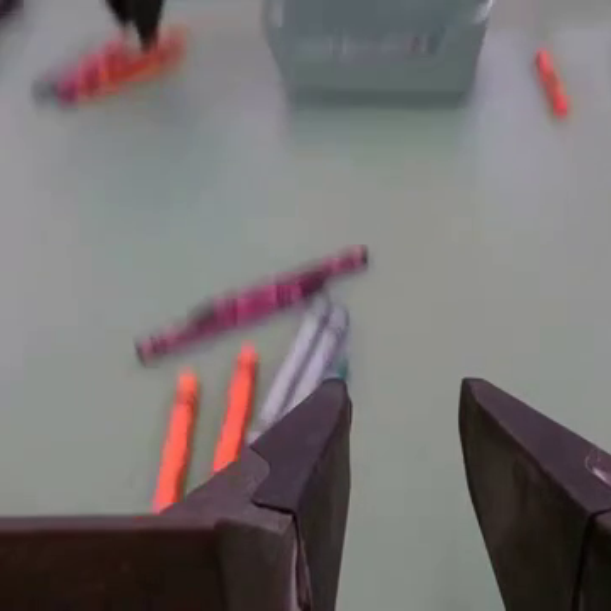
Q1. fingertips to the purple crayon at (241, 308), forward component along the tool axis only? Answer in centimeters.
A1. Along where the gripper points, the separation between its tips and the purple crayon at (241, 308) is 15 cm.

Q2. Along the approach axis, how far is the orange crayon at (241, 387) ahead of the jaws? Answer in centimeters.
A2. The forward distance from the fingertips along the gripper's pointing direction to the orange crayon at (241, 387) is 11 cm.

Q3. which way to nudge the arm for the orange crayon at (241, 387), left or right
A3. Compared with the jaws, the orange crayon at (241, 387) is off to the left.

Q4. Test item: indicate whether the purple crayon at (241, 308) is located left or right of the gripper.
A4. The lateral correction needed for the purple crayon at (241, 308) is to the left.

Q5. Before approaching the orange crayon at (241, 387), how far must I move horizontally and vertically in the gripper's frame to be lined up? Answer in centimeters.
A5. To center the orange crayon at (241, 387) on the tool axis, the gripper moves 6 cm to the left and 6 cm down.

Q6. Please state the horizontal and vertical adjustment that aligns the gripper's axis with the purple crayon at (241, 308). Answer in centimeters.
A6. The in-plane displacement from the gripper axis to the purple crayon at (241, 308) amounts to 7 cm to the left and 3 cm down.

